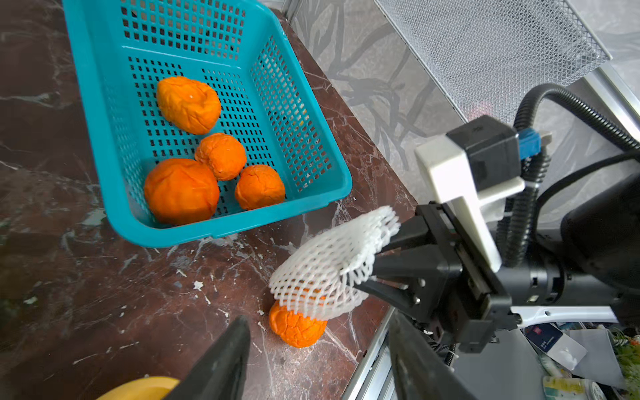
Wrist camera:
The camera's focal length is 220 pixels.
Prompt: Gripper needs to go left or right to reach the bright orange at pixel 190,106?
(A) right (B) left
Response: B

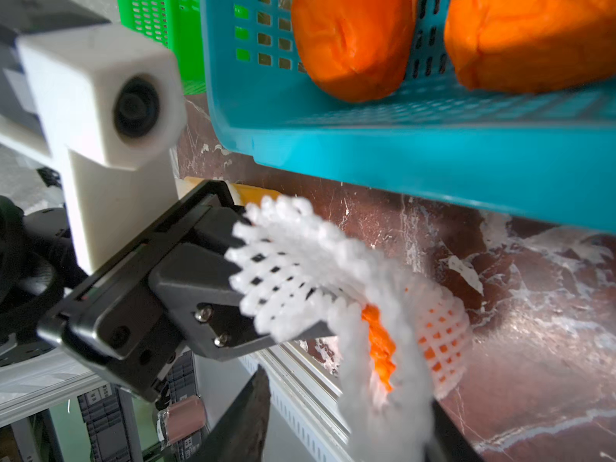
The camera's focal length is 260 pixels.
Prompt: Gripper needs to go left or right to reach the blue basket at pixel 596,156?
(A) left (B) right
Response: B

